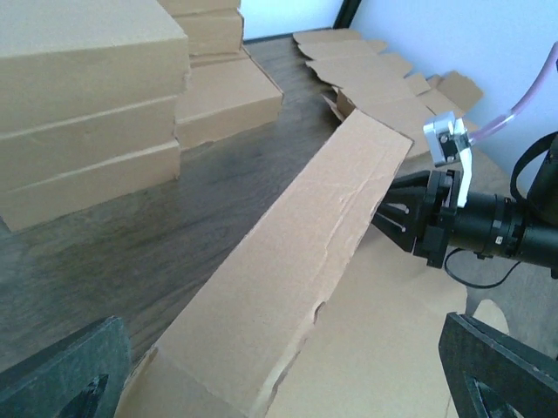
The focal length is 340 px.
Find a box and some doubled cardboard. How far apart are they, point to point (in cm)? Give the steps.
Box: at (231, 97), depth ≈ 47.3 cm
Doubled cardboard: at (44, 152), depth ≈ 29.0 cm
Gap across the image ≈ 17.2 cm
Depth gap = 47.3 − 29.0 = 18.3 cm
Total distance = √(gap across the image² + depth gap²) = √(17.2² + 18.3²) = 25.1 cm
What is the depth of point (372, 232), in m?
0.474
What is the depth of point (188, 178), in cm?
43.9
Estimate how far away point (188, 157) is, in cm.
45.9
